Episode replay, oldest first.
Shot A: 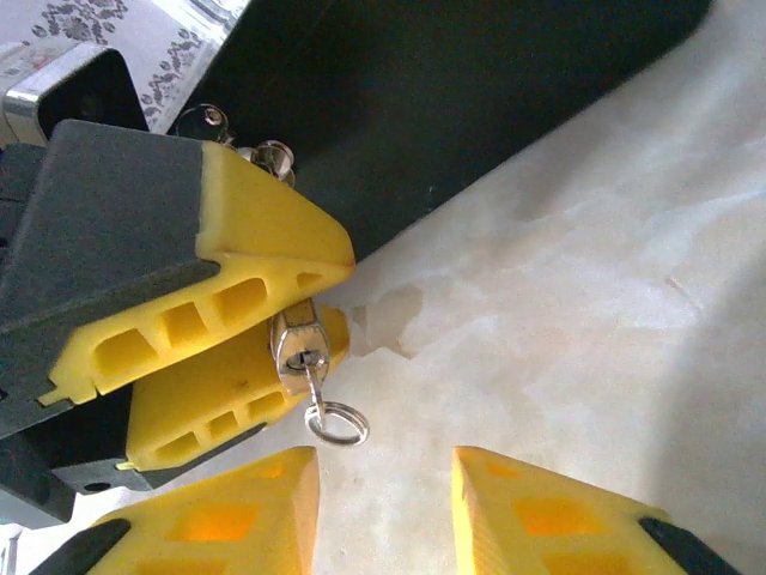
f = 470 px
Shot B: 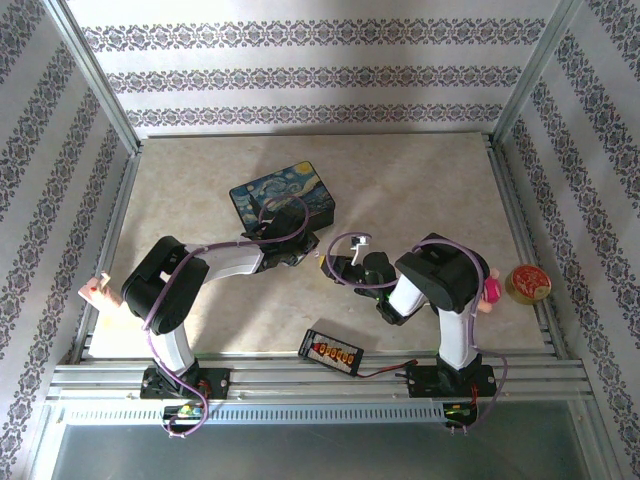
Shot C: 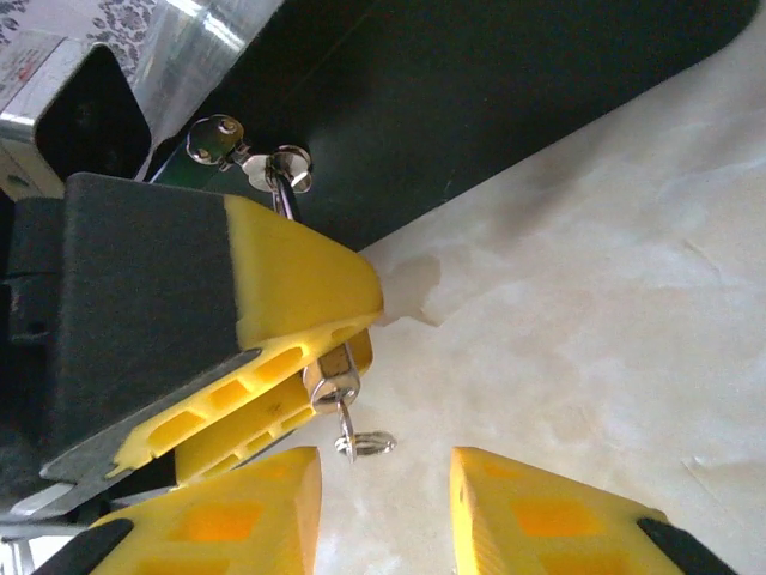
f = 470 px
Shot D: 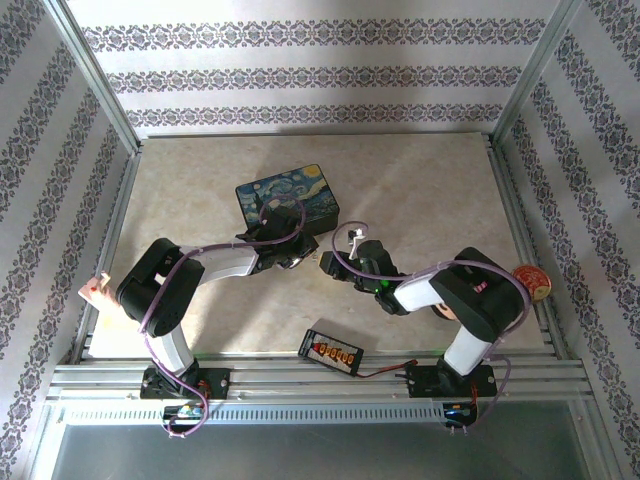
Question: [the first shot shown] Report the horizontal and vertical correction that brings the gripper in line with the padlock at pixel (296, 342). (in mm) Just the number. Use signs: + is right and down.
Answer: [-20, -16]

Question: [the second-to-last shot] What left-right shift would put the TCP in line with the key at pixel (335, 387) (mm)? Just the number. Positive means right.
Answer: -12

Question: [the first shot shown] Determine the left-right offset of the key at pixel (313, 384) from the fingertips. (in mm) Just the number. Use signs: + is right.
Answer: -17

